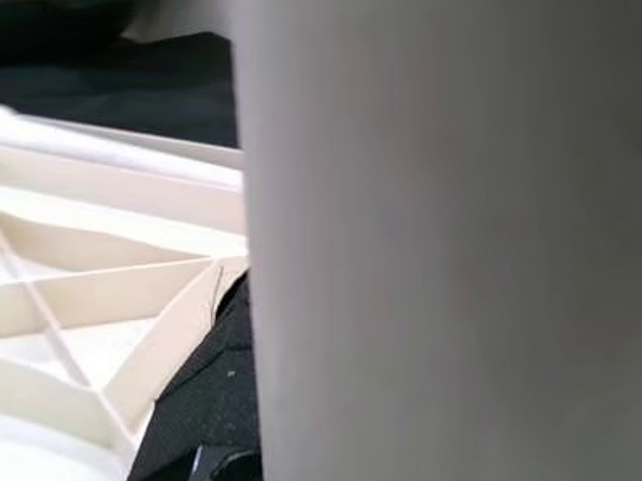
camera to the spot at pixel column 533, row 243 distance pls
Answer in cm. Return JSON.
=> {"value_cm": 5.0}
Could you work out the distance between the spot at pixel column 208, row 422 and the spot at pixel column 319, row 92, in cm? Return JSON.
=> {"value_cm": 3.6}
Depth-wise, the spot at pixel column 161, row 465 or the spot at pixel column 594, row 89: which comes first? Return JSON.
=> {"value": "spot at pixel column 594, row 89"}
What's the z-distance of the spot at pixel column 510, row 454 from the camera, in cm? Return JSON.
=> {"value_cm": 6.1}
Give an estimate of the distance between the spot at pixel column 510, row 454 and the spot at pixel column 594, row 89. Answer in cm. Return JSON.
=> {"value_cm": 3.5}
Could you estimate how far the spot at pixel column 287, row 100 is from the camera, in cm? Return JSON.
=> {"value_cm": 5.3}
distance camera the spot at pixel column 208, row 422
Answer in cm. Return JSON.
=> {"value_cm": 6.7}
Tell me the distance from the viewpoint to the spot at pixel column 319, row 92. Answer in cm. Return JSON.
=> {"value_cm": 5.0}
